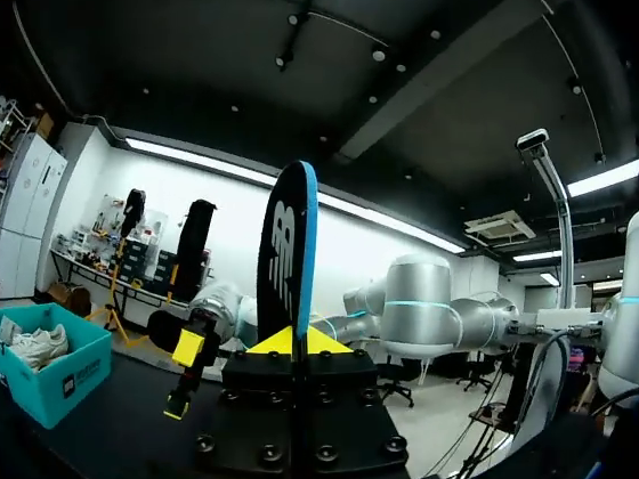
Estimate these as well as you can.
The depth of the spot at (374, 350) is 3.3m.
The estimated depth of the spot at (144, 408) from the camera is 0.4m.
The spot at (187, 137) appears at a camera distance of 2.7m.
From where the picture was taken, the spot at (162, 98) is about 2.5m away.
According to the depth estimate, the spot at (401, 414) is 2.1m from the camera.
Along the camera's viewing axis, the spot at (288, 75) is 2.1m out.
